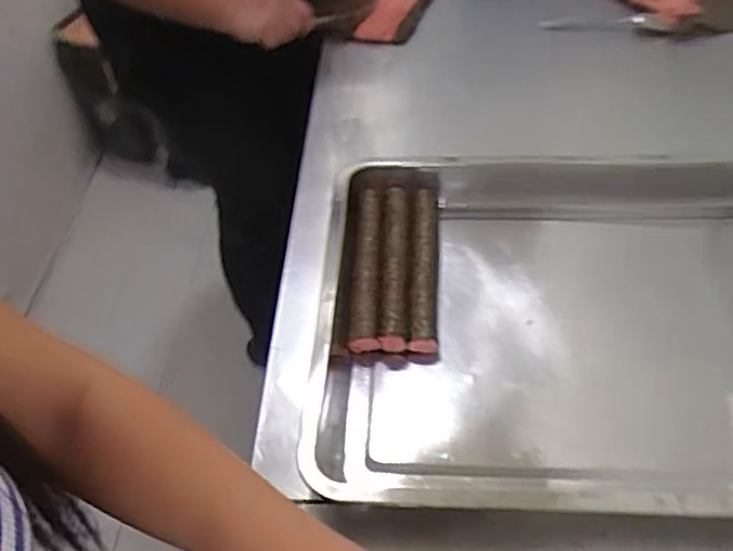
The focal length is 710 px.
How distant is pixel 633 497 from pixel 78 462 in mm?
372

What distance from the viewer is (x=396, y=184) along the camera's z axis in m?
0.766

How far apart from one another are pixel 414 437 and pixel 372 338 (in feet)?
0.312

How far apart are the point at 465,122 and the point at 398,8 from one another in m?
0.195

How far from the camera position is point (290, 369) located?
0.659m

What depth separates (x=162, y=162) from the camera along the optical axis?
80.72 inches

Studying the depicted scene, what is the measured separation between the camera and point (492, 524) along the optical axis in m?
0.551

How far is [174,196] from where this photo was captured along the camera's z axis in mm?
2062

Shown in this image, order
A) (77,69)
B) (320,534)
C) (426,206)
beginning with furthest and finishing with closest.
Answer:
(77,69), (426,206), (320,534)

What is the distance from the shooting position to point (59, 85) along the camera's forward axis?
2.131 meters

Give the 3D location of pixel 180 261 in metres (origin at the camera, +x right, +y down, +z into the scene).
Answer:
(-0.545, -0.040, 2.093)

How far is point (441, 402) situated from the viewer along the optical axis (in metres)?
0.619

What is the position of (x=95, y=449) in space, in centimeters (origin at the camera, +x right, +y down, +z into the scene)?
(-15.1, 9.7, 39.8)

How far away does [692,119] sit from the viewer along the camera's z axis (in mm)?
1043

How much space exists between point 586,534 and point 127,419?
0.345m

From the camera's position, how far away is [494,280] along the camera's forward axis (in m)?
0.700

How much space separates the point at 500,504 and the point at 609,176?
0.383 m

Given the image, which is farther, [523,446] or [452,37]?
[452,37]

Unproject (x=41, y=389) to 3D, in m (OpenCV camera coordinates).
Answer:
(-0.175, 0.062, 0.385)

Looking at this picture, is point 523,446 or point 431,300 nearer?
point 523,446

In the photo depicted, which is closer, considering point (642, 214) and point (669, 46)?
point (642, 214)

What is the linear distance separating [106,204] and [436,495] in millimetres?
1835

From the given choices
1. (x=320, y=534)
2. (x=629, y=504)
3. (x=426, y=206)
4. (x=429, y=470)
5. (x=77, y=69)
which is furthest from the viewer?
(x=77, y=69)
